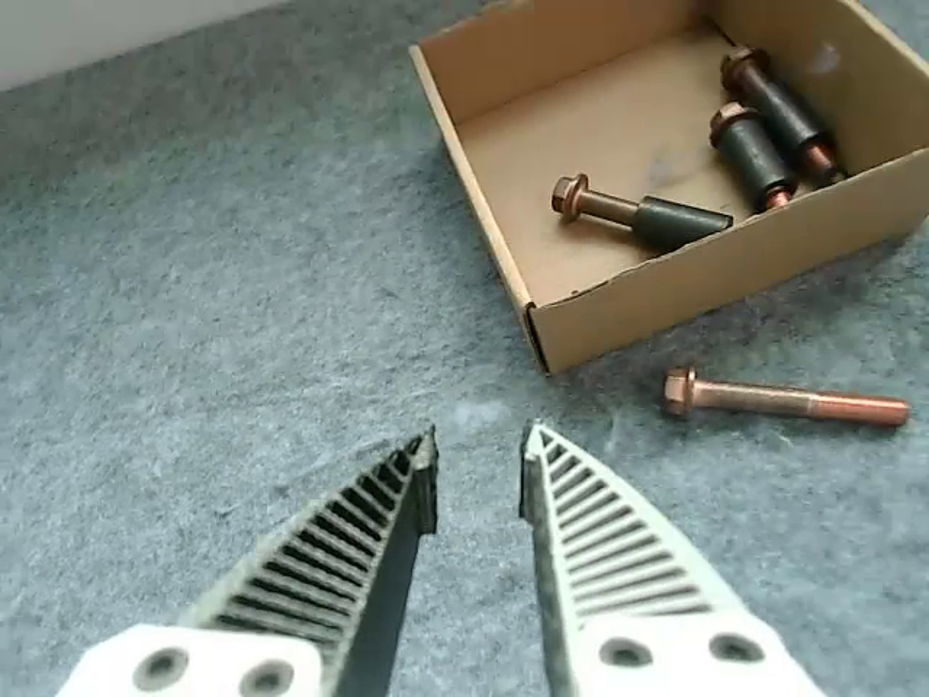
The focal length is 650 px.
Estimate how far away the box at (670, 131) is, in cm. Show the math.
Actual span ≈ 15.4 cm
Edges: (473, 210), (901, 40)
Span in pixels = √((901 − 473)² + (210 − 40)²) = 461 px
Depth = focal length × actual span ÷ span in pixels = 650 × 15.4 ÷ 461 = 21.7 cm
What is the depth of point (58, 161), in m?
0.41
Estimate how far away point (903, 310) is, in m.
0.23
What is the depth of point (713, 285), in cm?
23.0
